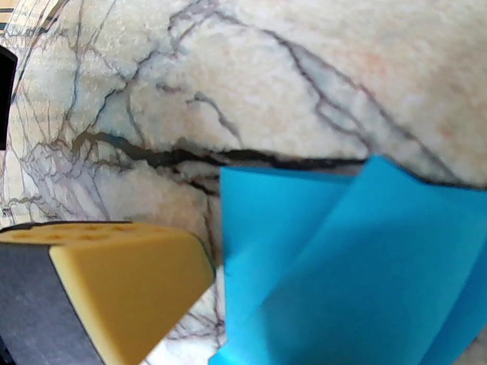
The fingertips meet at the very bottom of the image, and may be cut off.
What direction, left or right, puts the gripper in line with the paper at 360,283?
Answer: right
